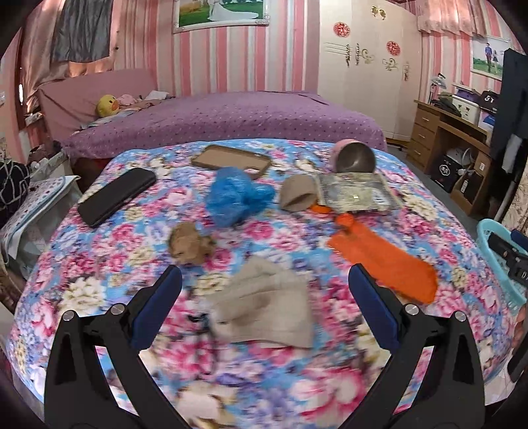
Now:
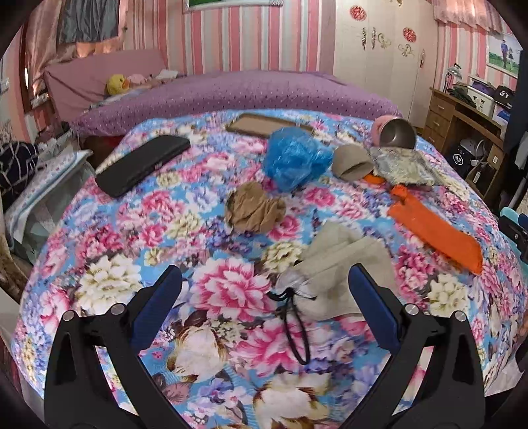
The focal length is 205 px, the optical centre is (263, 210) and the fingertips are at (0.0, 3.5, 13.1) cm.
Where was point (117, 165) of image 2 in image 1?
[96, 196]
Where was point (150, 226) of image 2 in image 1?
[116, 255]
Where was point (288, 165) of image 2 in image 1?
[221, 205]
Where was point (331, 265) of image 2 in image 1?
[240, 296]
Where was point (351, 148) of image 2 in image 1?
[299, 179]
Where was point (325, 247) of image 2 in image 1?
[241, 279]
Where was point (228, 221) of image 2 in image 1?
[171, 254]
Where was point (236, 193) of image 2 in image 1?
[176, 231]
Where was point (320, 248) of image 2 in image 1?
[236, 281]
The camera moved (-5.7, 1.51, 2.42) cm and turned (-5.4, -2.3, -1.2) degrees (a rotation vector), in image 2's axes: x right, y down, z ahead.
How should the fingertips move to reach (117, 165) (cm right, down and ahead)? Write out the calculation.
Same point in image 1: (96, 196)
Lens distortion: too large to triangulate
Depth by eye ≈ 24.0 cm
Right of the camera ≈ -21.6 cm
Down from the camera ≈ -6.7 cm
Offset = (right, down, depth) - fingertips = (-21.6, -6.7, 24.0) - (0.0, 3.5, 13.1) = (-21.6, -10.2, 10.9) cm
Between the fingers? no
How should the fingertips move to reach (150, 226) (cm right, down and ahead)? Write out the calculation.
Same point in image 1: (116, 255)
Lens distortion: too large to triangulate
Depth by eye ≈ 17.7 cm
Right of the camera ≈ -11.0 cm
Down from the camera ≈ 1.6 cm
Offset = (right, down, depth) - fingertips = (-11.0, 1.6, 17.7) - (0.0, 3.5, 13.1) = (-11.0, -1.9, 4.6) cm
Between the fingers? no
